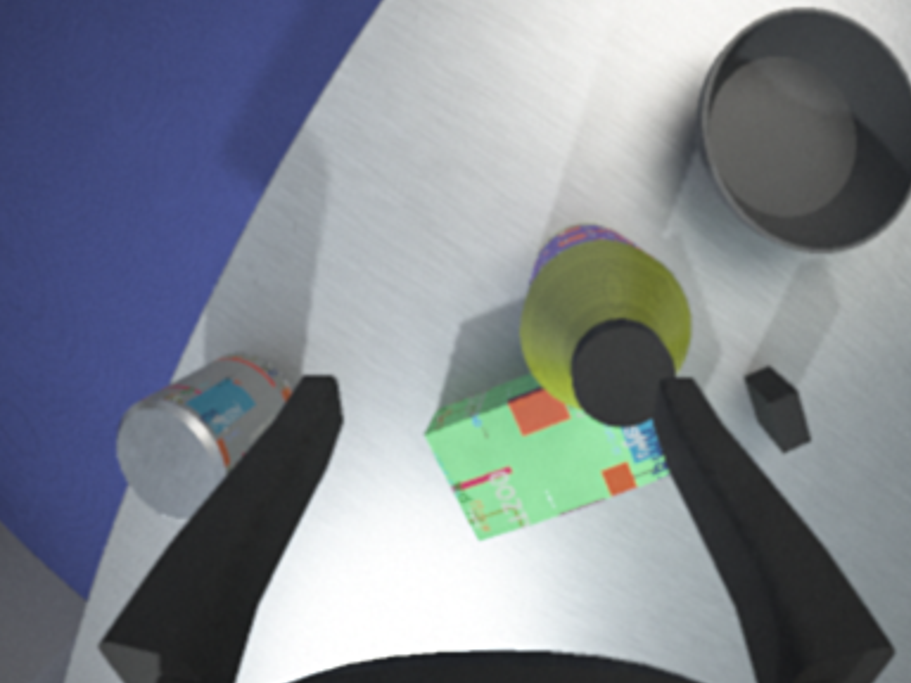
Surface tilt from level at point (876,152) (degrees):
68
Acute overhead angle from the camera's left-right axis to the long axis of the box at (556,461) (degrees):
24
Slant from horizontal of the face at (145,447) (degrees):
0
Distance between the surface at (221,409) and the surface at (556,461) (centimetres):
19.0
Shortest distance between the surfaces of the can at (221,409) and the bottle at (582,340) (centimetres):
17.2
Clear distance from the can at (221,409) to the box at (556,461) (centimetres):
9.6
